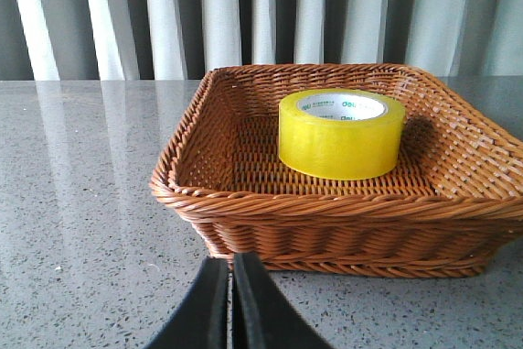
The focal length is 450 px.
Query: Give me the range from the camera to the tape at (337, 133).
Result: Roughly 37.5cm.
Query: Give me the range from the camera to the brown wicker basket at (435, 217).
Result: Roughly 23.8cm.
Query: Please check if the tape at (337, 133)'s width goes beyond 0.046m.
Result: Yes.
